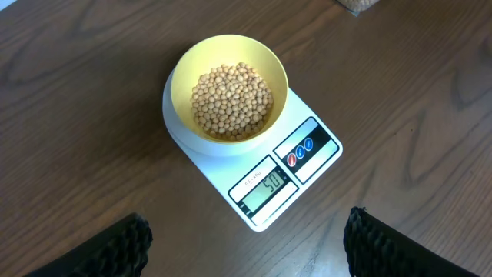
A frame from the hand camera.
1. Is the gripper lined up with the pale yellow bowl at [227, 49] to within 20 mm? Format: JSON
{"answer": false}
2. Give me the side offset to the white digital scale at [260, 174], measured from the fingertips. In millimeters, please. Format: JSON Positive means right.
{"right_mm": 15}
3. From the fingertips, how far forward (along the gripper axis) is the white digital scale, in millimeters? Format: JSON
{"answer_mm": 177}
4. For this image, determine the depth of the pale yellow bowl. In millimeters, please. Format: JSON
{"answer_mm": 282}
